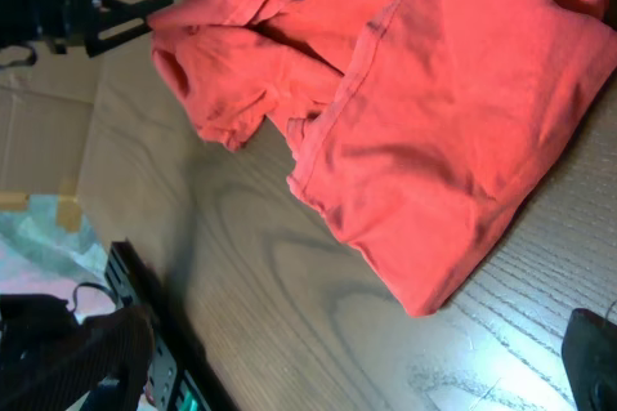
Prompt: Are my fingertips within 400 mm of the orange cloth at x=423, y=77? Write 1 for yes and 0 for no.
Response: 1

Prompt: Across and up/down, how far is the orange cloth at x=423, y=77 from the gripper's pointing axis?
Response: 37 mm to the right, then 27 mm up

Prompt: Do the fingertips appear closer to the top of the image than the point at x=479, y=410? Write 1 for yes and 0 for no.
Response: 1

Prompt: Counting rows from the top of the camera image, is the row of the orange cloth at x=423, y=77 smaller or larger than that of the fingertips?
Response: smaller

